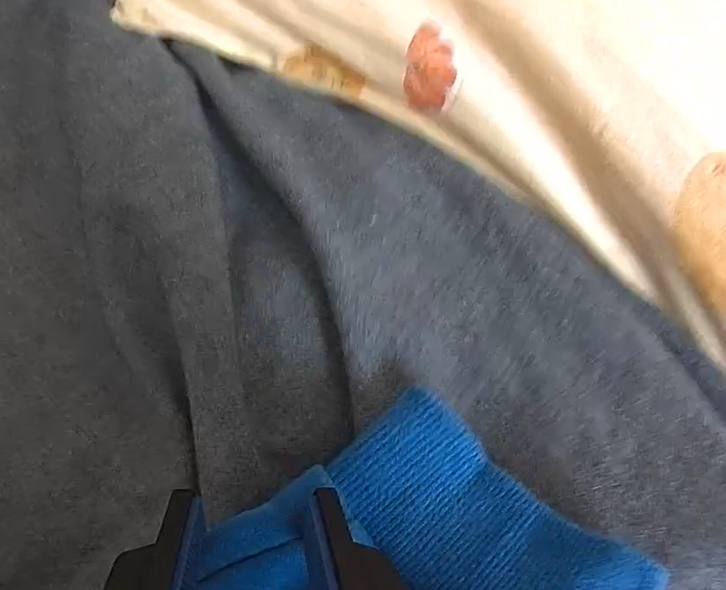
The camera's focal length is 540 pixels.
The distance from the camera to the surface at x=73, y=441 is 0.133 meters.
The distance from the camera to the surface at x=184, y=449 is 0.136 meters.
The distance from the camera to the surface at x=487, y=8 is 0.196 meters.
The distance from the camera to the surface at x=558, y=419 is 0.130 meters.
